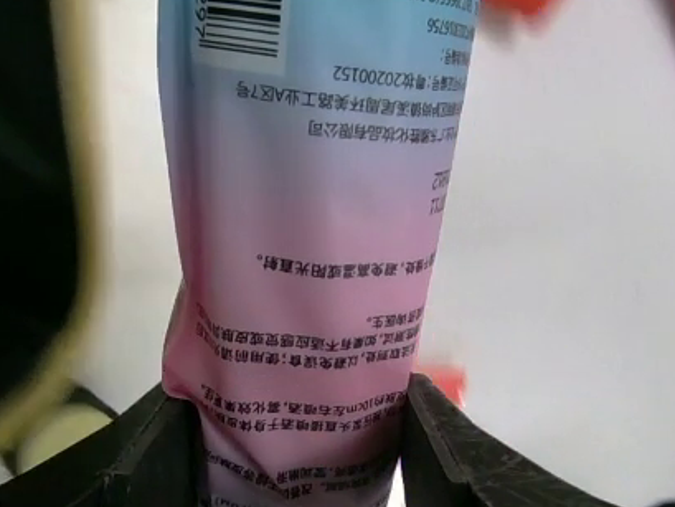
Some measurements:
<question>The spot at 654,0 closer than the spot at 443,418? Answer in JSON.</question>
<answer>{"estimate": false}</answer>
<question>The spot at 45,5 closer than the spot at 627,256? Answer in JSON.</question>
<answer>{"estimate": true}</answer>
<question>The spot at 370,332 closer than the spot at 89,265? Answer in JSON.</question>
<answer>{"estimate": true}</answer>
